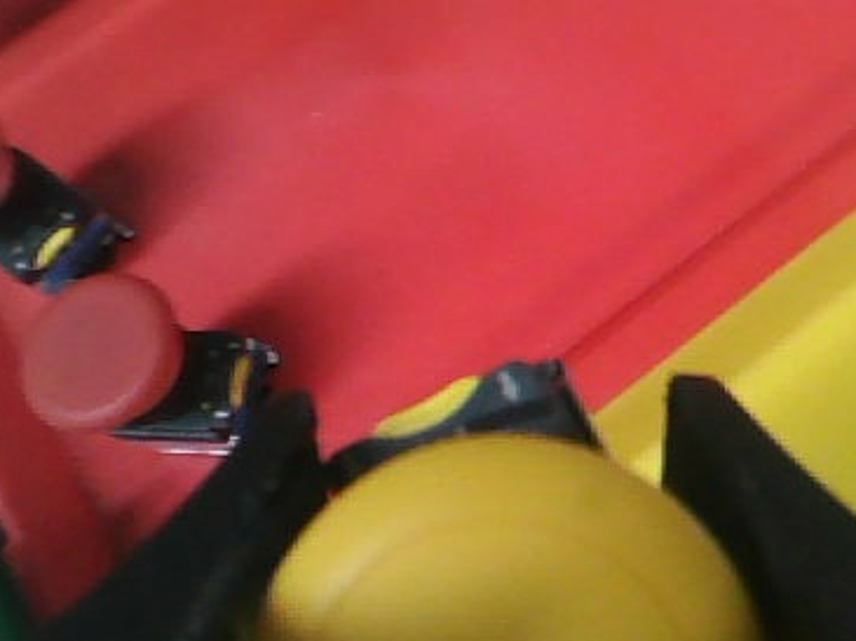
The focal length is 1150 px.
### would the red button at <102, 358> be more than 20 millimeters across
Yep.

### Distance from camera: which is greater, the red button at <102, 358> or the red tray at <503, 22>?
That's the red tray.

